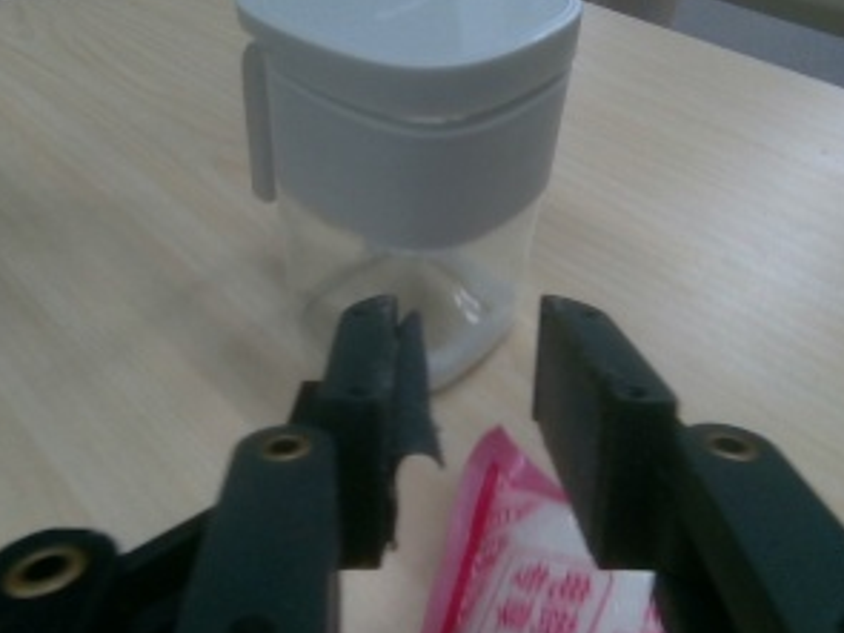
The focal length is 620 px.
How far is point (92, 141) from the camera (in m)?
0.32
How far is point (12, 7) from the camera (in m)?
0.44
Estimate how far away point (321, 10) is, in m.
0.16
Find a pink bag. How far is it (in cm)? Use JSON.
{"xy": [524, 594], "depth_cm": 13.4}
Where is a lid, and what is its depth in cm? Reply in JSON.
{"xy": [419, 38], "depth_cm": 14.7}
